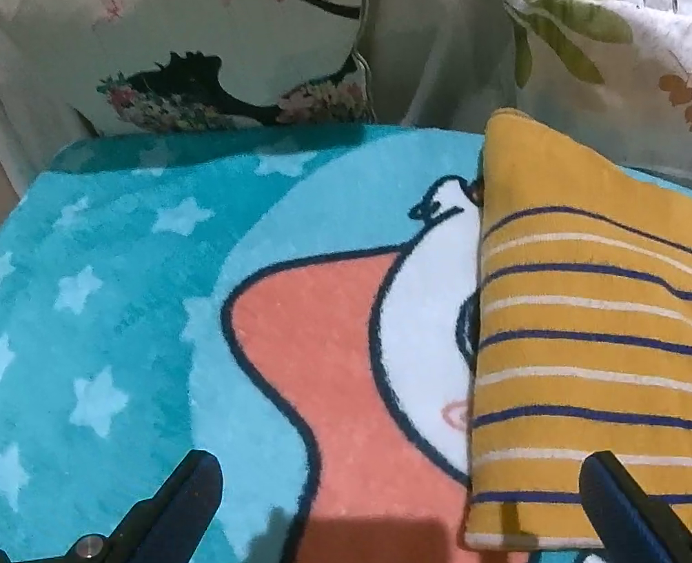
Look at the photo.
1. Taking depth into account, what's the distance between the folded striped shirt at (607,344) and the cartoon blanket at (118,296)?
Options: 34.0 cm | 77.8 cm | 22.5 cm | 51.5 cm
34.0 cm
2. Work out how far the folded striped shirt at (607,344) is from the camera's viewpoint.
Options: 18.5 cm | 28.3 cm
18.5 cm
3. Would you say the cartoon blanket at (118,296) or point (211,13) is farther from the camera?
Options: the cartoon blanket at (118,296) | point (211,13)
the cartoon blanket at (118,296)
4. If you stretched a string from point (58,434) straight to point (162,297), how long would it be?
Options: 13.3 cm | 60.8 cm | 28.4 cm
13.3 cm
5. camera to point (199,343) distance pls
Options: 51.0 cm | 27.3 cm
27.3 cm
6. What distance separates point (206,254) from the camera?
Options: 110.4 cm | 59.3 cm | 205.6 cm | 31.9 cm
31.9 cm
7. For this image, determine the depth of point (275,15).
Options: 2.9 cm | 26.1 cm | 6.1 cm | 12.6 cm
26.1 cm
